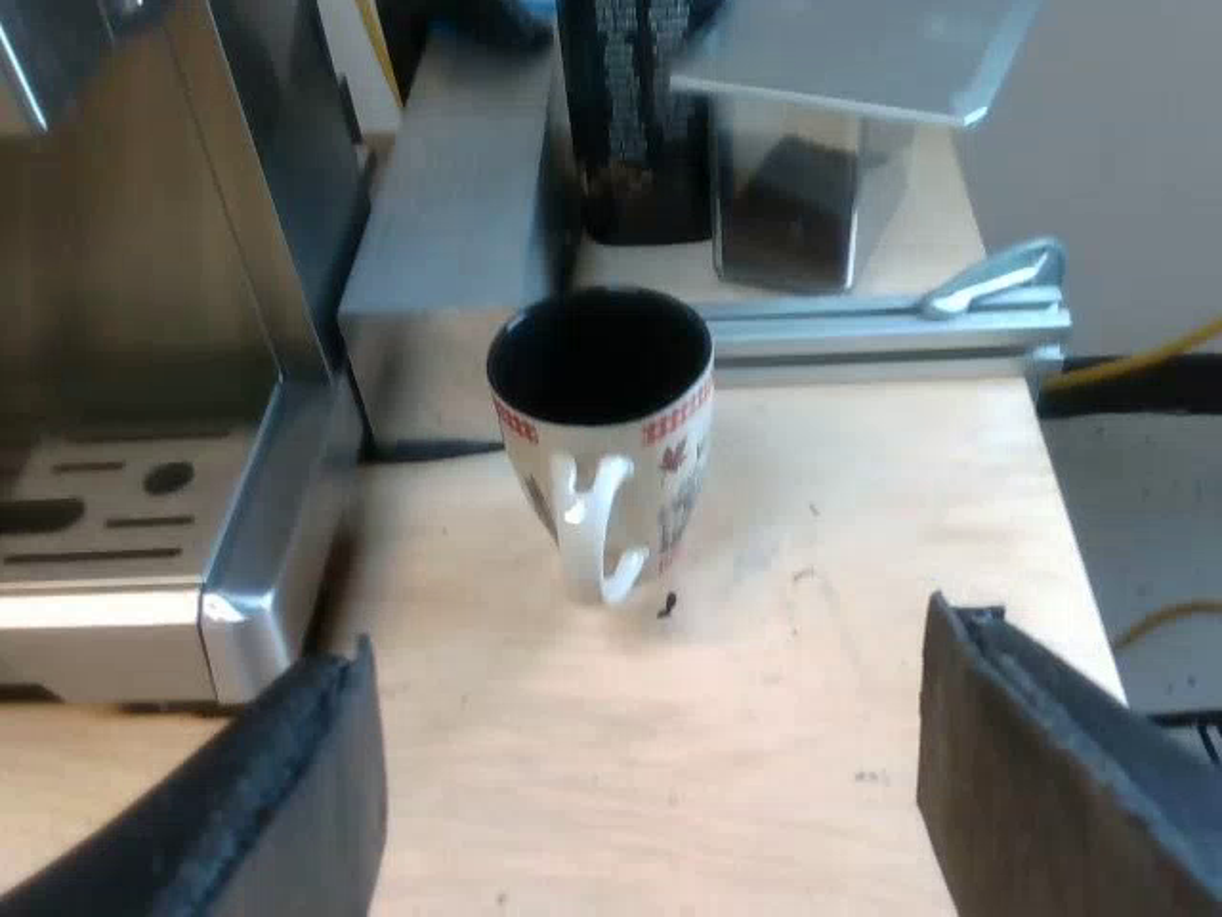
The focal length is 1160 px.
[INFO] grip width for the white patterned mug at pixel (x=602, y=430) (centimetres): 7
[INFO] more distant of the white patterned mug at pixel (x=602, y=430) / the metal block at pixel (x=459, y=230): metal block
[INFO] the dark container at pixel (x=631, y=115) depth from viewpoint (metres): 0.59
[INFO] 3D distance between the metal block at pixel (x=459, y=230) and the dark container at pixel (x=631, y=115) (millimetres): 122
